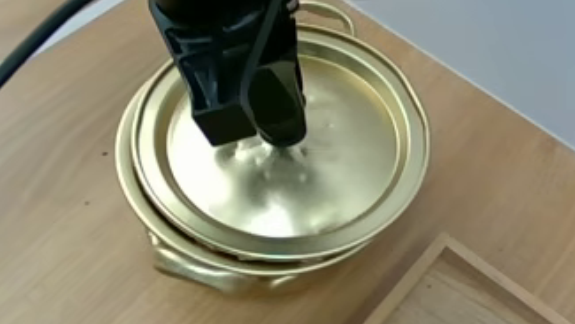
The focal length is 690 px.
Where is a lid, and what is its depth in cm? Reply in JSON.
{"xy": [248, 197], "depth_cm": 37.4}
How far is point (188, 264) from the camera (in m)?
0.358
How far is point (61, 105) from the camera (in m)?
0.473
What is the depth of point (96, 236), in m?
0.426
